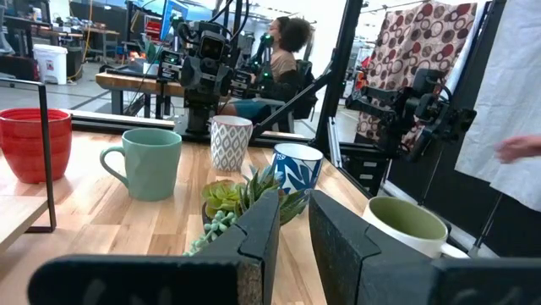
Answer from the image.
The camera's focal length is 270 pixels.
What's the camera's distance to the point at <314, 184>? Answer in centimetres. -> About 45.1 cm
How far off is the point at <234, 164> from whoever took this picture? Answer in centimetres. -> About 59.2 cm
Please report the distance between the lens and the point at <221, 160>. Answer in centimetres. -> About 58.6 cm
Taking 300 cm as the threshold, is the point at <47, 74> beyond it from the camera? (Y/N) -> Y
Has the point at <341, 152> got more than 200 cm of space between it and the camera? (Y/N) -> N
So how far away from us is the point at <259, 78> in this picture? Answer in centimetres. -> About 207.2 cm
What's the z-distance of the point at <110, 13> from the camera? Answer in centimetres. -> About 475.3 cm
